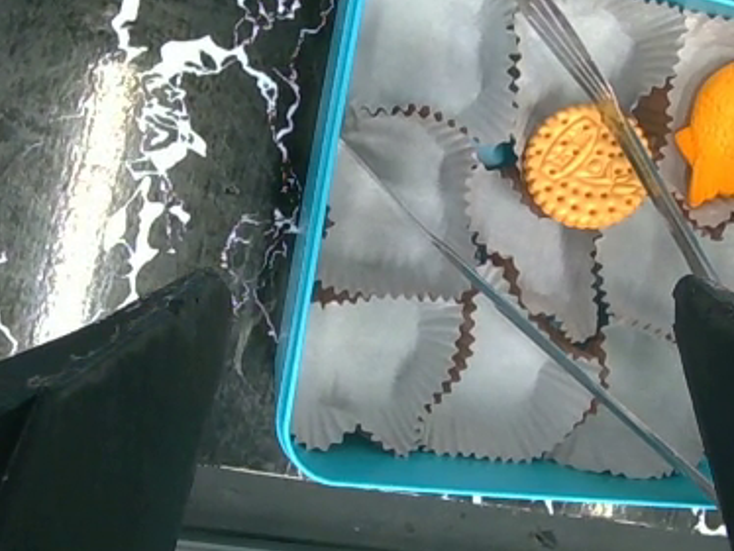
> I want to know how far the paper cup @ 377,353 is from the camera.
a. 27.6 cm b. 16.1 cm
a. 27.6 cm
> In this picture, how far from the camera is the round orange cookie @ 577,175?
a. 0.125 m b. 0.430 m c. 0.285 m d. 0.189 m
c. 0.285 m
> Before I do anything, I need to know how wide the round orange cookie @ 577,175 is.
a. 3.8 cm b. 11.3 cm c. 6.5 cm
a. 3.8 cm
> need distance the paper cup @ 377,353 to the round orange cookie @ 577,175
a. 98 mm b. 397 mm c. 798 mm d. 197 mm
a. 98 mm
